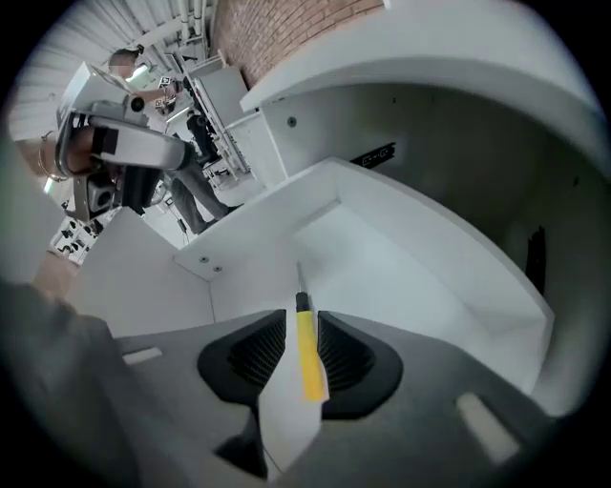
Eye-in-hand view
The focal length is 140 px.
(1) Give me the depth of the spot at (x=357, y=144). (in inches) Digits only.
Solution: 9.5
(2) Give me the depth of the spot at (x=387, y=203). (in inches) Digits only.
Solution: 6.5
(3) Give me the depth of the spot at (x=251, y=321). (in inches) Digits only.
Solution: 2.9
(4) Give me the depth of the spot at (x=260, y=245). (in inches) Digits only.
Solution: 9.7
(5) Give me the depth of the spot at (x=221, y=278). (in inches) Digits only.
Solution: 9.3
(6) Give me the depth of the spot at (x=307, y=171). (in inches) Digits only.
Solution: 8.4
